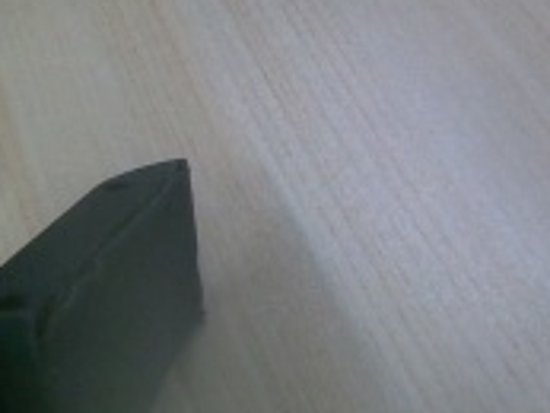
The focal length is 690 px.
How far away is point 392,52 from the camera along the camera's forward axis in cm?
12.0

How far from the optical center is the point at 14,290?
0.224ft

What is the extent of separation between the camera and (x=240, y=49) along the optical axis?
0.126m

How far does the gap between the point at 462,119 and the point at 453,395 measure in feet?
0.147

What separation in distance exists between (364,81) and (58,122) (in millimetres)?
52

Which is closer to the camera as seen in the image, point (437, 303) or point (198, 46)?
point (437, 303)

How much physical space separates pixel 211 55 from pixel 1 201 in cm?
4.1

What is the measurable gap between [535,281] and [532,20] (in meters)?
0.049

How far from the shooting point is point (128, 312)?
3.13 inches

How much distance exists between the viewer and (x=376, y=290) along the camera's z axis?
0.103 metres

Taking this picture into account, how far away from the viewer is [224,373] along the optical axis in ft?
0.336

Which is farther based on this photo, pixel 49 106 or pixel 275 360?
pixel 49 106

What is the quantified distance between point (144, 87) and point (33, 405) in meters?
0.070

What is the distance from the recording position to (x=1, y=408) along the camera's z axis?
0.222 ft

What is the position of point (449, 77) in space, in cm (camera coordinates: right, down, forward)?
(3.0, -2.2, 11.6)

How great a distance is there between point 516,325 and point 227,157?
2.10 inches

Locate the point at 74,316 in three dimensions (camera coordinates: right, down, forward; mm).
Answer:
(-18, 10, 69)

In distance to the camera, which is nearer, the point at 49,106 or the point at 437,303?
the point at 437,303

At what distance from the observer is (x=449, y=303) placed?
3.92 inches

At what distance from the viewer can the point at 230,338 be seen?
10.4 cm

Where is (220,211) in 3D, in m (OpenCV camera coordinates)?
(-0.008, 0.001, 0.113)
